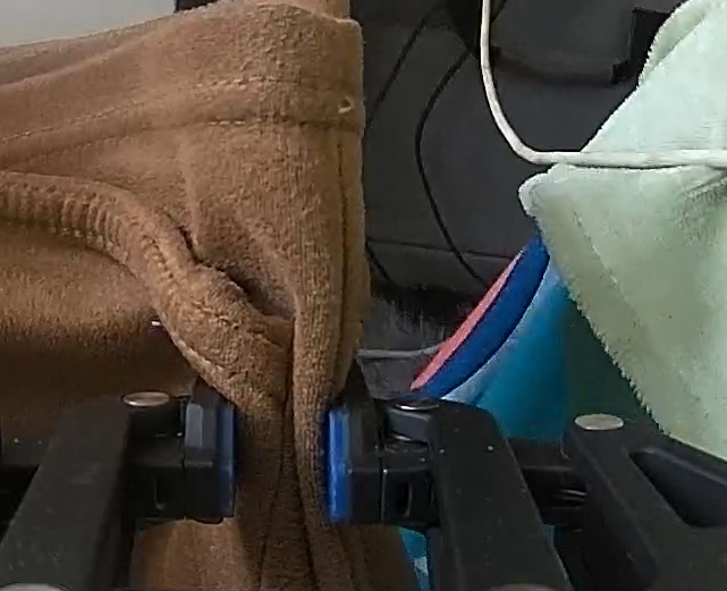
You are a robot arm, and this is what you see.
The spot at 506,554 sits 6.7 centimetres from the camera.
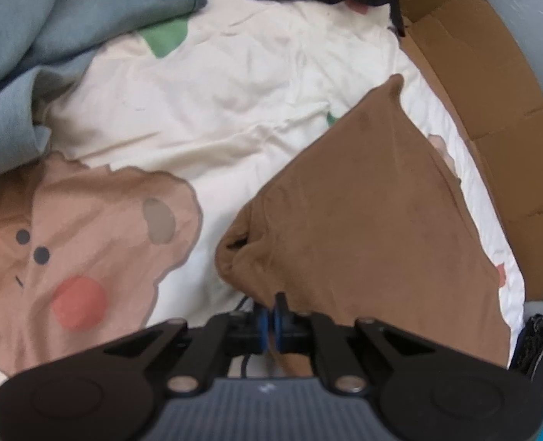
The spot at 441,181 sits 32.2 centimetres from the camera.
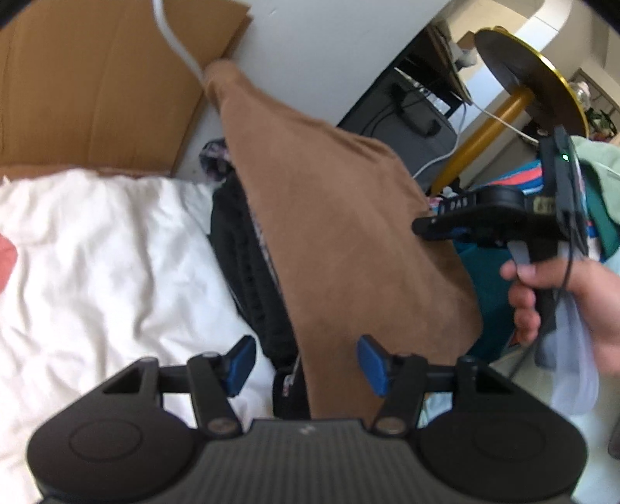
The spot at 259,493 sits 3.8 centimetres from the camera.
